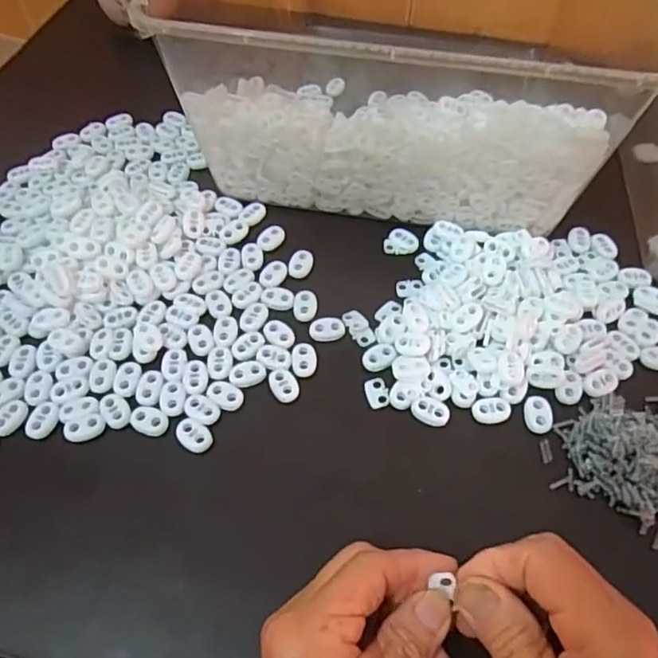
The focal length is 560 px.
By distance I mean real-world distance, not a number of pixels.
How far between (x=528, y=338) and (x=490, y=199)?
0.322 feet

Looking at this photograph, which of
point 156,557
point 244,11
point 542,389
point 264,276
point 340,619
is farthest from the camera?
point 244,11

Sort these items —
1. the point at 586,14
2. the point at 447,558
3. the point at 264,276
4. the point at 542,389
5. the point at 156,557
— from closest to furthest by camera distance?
the point at 447,558
the point at 156,557
the point at 542,389
the point at 264,276
the point at 586,14

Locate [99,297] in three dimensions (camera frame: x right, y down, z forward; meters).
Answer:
(-0.151, -0.021, 0.370)

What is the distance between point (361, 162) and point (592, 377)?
0.200m

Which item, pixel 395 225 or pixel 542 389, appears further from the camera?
pixel 395 225

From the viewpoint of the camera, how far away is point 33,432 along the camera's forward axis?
1.057 ft

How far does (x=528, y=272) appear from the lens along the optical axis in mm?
379

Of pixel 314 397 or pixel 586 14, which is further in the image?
pixel 586 14

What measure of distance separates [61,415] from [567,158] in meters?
0.338

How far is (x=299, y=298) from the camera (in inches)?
14.82

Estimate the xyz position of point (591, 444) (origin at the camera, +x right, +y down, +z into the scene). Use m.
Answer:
(0.148, 0.065, 0.318)

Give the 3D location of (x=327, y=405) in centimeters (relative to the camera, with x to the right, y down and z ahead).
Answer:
(-0.1, 4.6, 34.0)

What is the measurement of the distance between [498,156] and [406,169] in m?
0.058

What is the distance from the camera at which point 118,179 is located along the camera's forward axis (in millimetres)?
432

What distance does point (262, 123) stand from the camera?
364mm

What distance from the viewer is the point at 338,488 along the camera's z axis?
32.2 centimetres

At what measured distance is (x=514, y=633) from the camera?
0.735 ft

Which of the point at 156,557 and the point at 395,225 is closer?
the point at 156,557

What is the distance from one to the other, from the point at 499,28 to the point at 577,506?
472mm

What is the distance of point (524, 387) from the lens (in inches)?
13.40

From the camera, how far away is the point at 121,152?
1.505 ft

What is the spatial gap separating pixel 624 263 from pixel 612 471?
0.549ft
